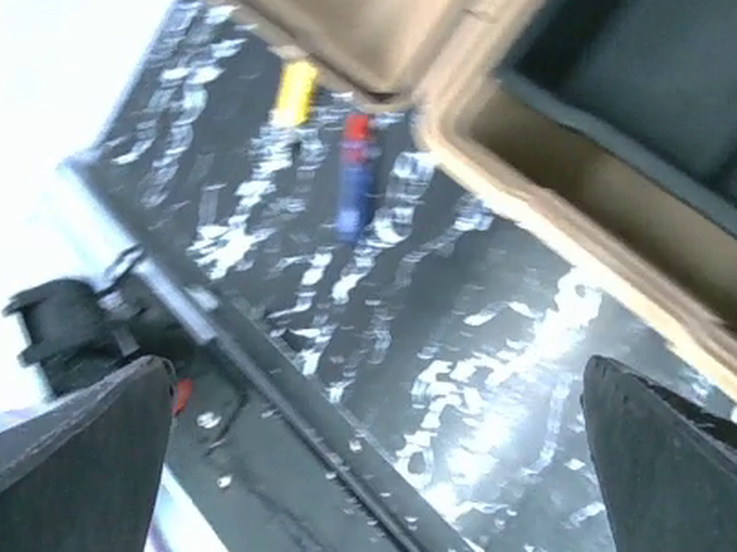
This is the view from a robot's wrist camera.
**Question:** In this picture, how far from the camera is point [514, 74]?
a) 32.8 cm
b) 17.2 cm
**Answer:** a) 32.8 cm

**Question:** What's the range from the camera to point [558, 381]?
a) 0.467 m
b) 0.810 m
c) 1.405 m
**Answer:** a) 0.467 m

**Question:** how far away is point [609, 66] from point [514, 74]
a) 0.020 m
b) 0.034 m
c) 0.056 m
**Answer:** c) 0.056 m

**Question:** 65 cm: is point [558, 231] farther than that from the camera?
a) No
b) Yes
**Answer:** a) No

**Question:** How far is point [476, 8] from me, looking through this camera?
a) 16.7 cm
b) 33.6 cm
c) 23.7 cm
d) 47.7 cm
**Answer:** b) 33.6 cm

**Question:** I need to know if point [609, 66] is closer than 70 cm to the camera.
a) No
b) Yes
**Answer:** b) Yes

